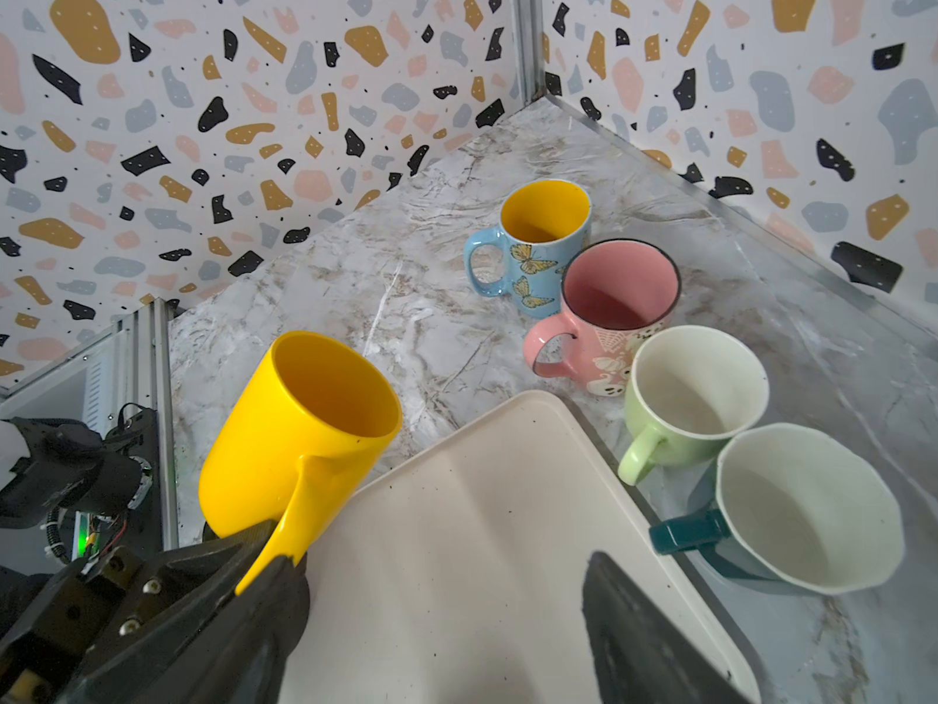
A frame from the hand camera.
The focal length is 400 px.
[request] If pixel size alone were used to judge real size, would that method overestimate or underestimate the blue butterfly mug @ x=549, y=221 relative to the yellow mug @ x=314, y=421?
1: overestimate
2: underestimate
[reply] 2
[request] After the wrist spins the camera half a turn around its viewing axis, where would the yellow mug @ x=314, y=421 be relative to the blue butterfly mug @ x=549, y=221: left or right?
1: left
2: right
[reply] 2
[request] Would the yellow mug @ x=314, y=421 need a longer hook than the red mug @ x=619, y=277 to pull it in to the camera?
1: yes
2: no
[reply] 2
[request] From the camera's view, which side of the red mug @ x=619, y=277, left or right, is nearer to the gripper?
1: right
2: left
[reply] 2
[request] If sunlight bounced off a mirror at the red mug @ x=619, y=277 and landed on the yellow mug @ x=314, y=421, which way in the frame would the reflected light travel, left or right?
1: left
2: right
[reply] 1
